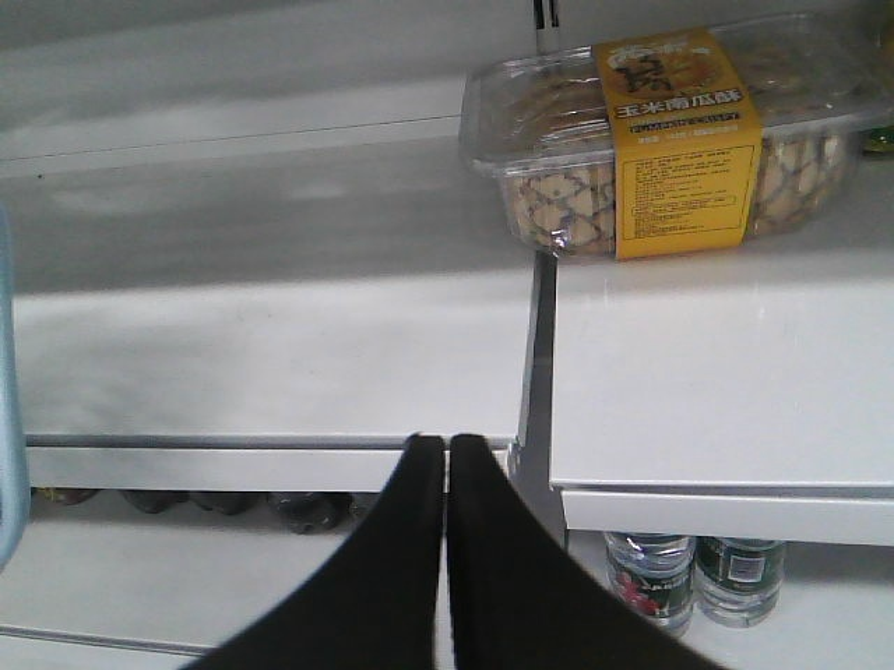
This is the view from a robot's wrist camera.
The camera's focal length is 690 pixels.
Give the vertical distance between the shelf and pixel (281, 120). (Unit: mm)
23 mm
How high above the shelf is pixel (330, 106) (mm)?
31 mm
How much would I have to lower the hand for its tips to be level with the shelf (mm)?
166 mm
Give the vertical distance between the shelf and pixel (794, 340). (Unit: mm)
0 mm
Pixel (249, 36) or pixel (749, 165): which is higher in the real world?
pixel (249, 36)
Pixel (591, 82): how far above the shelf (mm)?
85 mm
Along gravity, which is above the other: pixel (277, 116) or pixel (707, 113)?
pixel (707, 113)
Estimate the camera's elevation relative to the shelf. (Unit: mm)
266 mm
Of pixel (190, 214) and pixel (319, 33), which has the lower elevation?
pixel (190, 214)
